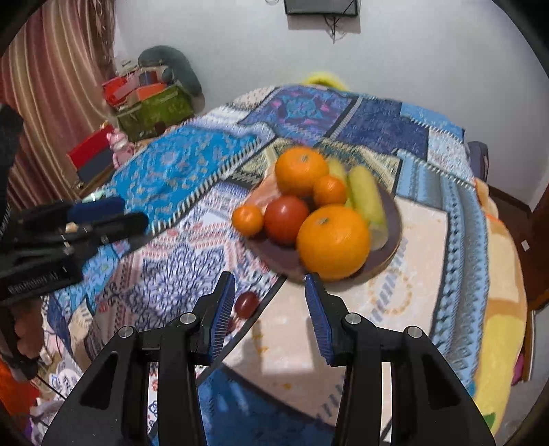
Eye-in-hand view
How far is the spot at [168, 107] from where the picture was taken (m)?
1.203 m
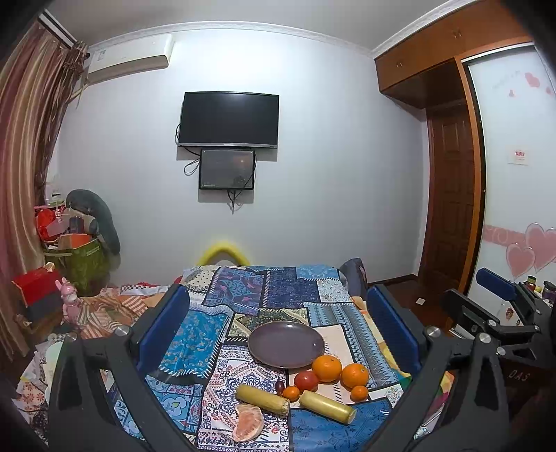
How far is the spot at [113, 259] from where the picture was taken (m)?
1.356 m
